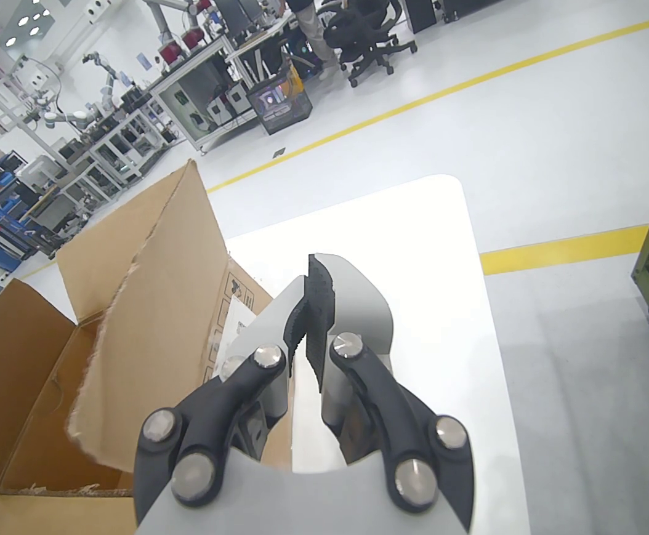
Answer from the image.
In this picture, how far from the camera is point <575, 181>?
107.8 centimetres

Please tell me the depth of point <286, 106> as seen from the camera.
254.3 centimetres

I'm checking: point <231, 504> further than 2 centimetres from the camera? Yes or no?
yes

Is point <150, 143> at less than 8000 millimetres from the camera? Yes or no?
yes

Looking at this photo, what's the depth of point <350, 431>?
8.5 centimetres

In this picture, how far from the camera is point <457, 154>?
145.7 centimetres

